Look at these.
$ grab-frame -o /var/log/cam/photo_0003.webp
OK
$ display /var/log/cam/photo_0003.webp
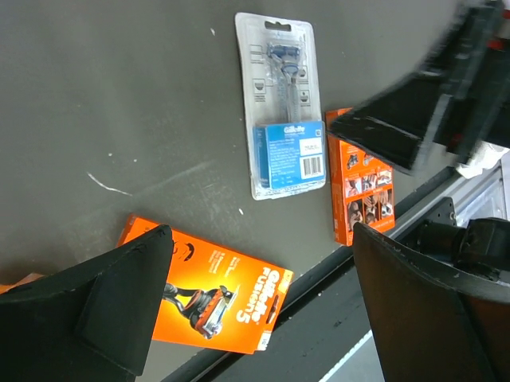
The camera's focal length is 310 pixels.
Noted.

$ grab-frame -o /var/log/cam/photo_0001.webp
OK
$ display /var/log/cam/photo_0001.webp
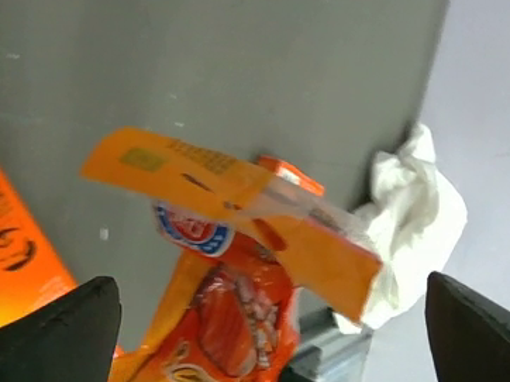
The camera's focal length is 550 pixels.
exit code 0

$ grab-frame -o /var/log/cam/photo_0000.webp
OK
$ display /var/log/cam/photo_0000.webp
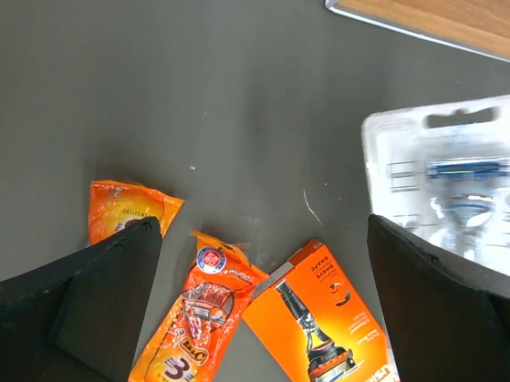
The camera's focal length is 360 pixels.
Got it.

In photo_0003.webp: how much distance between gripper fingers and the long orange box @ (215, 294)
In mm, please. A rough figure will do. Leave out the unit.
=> 188
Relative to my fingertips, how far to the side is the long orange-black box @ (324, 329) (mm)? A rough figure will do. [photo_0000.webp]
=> right: 60
